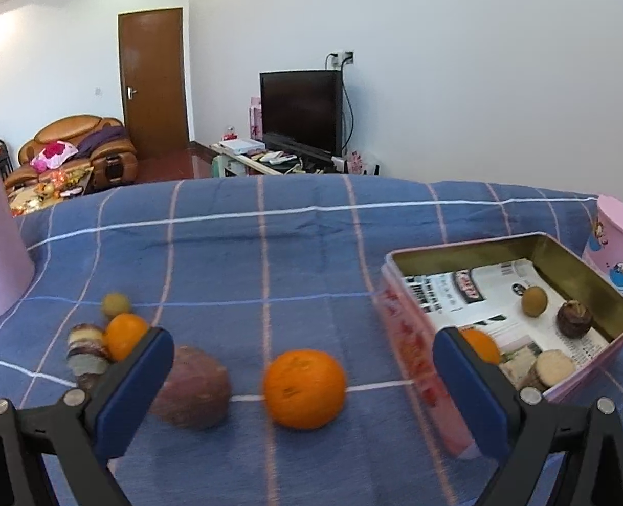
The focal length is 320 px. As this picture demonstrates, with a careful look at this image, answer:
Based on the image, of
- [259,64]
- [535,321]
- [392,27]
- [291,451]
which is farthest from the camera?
[259,64]

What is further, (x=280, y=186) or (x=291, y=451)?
(x=280, y=186)

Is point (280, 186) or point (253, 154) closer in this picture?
point (280, 186)

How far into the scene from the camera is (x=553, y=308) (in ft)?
0.750

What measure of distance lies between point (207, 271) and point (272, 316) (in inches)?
3.09

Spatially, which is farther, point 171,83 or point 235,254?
point 171,83

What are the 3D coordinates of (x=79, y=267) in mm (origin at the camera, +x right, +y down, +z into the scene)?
(-245, 18, 264)

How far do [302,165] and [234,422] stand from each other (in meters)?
1.529

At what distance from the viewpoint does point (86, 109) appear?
2813mm

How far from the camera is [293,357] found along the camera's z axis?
163mm

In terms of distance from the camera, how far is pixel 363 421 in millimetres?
159

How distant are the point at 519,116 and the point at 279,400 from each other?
1.160m

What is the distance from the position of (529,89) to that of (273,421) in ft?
3.868

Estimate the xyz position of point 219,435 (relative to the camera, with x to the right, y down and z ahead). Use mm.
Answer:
(-50, 102, 147)

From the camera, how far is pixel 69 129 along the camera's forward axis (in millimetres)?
2530

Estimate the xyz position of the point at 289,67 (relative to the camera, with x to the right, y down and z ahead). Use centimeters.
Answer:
(-13.9, -121.3, 179.7)

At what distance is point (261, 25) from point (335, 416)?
8.236 feet

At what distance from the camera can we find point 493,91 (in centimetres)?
88.9

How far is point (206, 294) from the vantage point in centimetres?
25.2

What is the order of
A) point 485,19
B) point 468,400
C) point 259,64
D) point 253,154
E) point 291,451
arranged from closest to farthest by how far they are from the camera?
point 468,400
point 291,451
point 485,19
point 253,154
point 259,64

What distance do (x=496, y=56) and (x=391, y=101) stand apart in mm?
566

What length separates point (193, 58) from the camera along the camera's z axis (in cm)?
321.0

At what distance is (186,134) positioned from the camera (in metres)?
3.829
